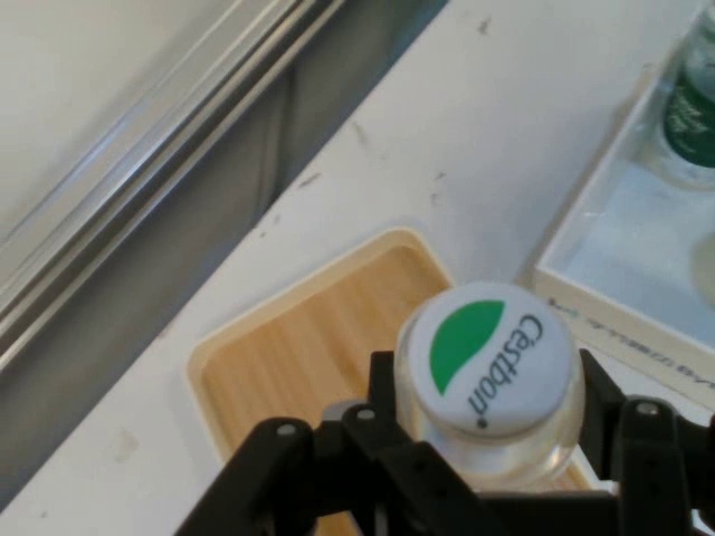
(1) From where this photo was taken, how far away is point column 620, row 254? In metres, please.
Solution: 0.444 m
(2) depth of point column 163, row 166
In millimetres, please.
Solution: 597 mm
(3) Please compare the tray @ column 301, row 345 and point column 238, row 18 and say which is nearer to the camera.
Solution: The tray @ column 301, row 345
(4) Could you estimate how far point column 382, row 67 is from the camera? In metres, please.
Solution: 0.943 m
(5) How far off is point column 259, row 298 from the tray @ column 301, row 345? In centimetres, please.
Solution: 5.1 cm
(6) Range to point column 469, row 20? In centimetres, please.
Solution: 54.5 cm
